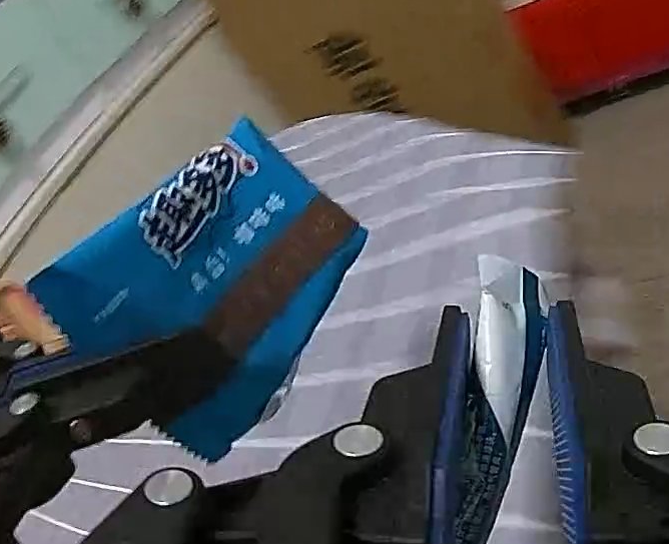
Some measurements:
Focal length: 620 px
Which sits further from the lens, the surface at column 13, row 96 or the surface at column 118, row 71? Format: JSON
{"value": "surface at column 118, row 71"}
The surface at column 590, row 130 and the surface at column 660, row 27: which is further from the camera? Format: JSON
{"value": "surface at column 590, row 130"}
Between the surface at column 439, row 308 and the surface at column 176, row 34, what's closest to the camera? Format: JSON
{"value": "surface at column 439, row 308"}
